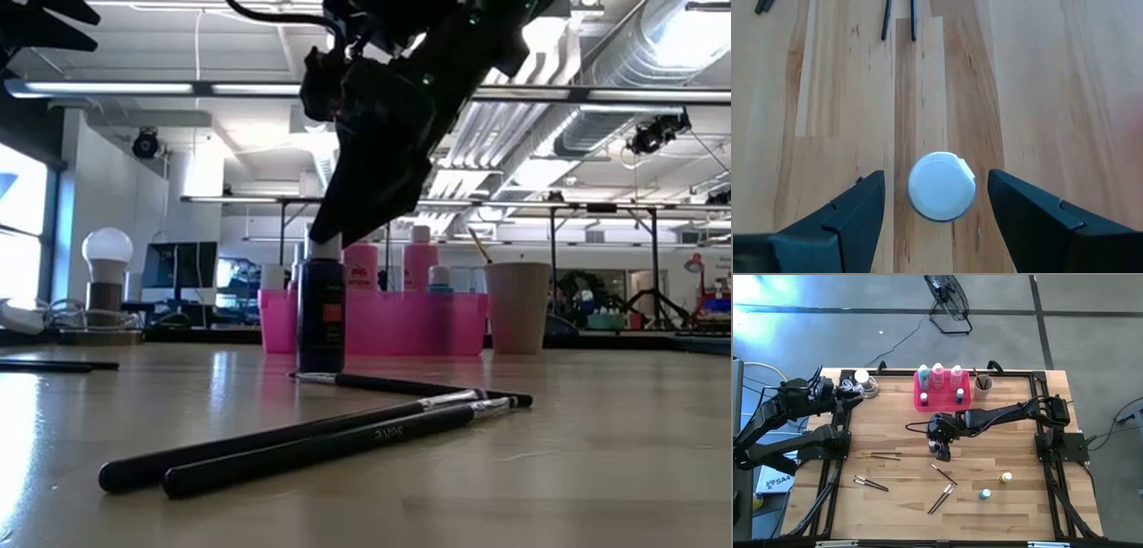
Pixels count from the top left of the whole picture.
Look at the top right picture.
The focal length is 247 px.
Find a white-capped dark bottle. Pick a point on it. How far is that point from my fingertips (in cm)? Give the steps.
Where the fingertips would meet: pixel (941, 178), depth ≈ 10.9 cm
White-capped dark bottle: pixel (942, 186), depth ≈ 9.8 cm
Forward = object depth - fingertip depth = 9.8 - 10.9 = -1.1 cm
Right of the fingertips ≈ -0.1 cm
Down from the fingertips ≈ 0.2 cm
Straight-line distance = √(forward² + right² + down²) = √((-1.1)² + (-0.1)² + 0.2²) = 1.1 cm
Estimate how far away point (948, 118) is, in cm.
20.6
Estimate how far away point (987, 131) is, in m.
0.201
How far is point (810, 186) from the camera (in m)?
0.200
